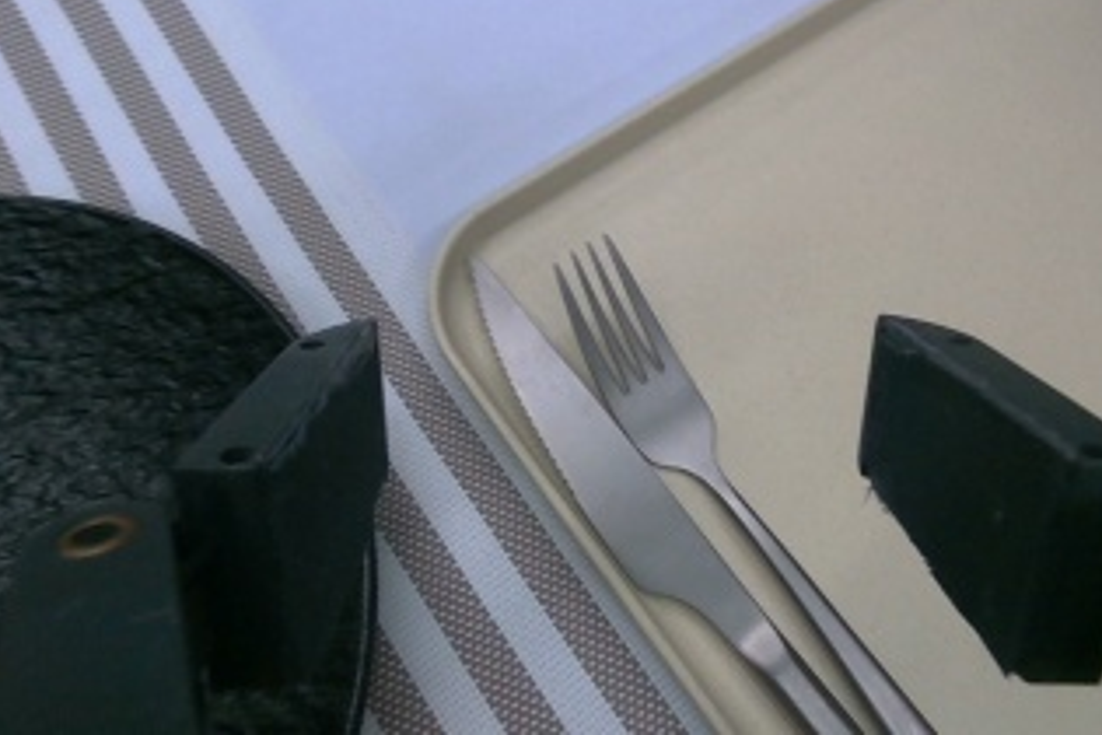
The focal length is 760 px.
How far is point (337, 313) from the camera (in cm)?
21.4
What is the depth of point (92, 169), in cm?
22.8
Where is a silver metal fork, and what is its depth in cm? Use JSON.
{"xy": [645, 386], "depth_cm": 20.8}
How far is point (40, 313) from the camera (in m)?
0.195
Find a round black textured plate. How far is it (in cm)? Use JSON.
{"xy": [50, 341], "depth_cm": 19.4}
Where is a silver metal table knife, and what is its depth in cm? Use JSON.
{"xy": [652, 533], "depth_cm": 19.2}
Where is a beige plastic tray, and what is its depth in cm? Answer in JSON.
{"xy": [995, 159], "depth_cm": 24.7}
